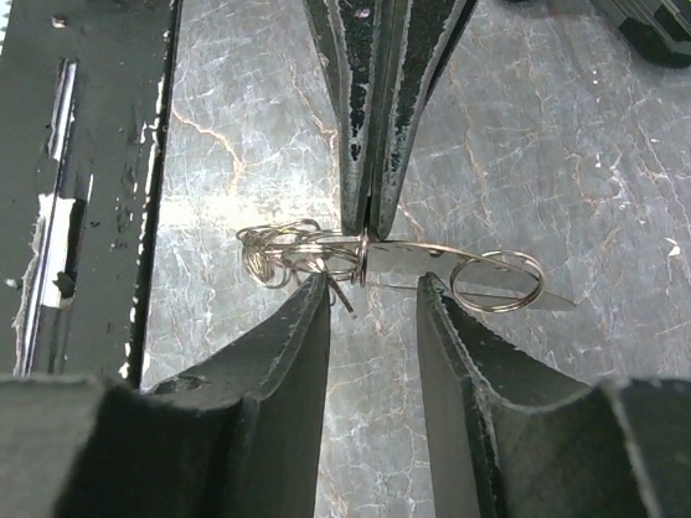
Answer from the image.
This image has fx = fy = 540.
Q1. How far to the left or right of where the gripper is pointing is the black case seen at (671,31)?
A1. right: 17.9 cm

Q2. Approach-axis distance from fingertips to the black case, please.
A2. 21.2 cm

